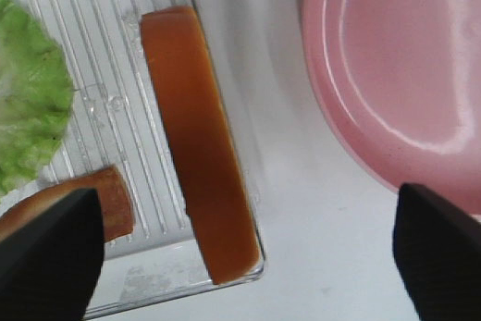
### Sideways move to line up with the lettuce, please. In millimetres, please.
Close to 126 mm left.

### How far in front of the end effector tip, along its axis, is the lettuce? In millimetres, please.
That'd be 138 mm.

